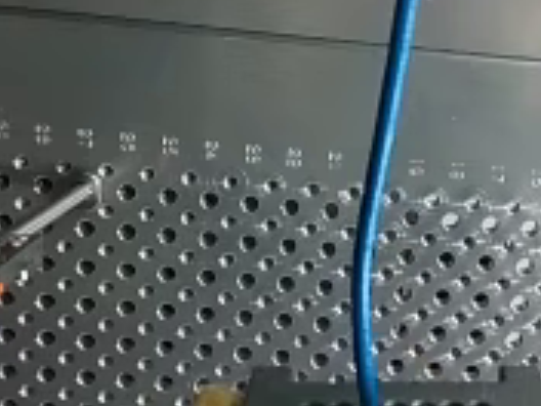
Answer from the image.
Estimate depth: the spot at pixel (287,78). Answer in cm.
Depth: 43 cm.
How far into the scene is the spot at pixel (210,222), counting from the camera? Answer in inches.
I'd say 18 in.
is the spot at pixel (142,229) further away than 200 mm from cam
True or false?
True.
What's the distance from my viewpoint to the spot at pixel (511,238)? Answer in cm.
Its depth is about 44 cm.
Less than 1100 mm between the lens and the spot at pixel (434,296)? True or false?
True.
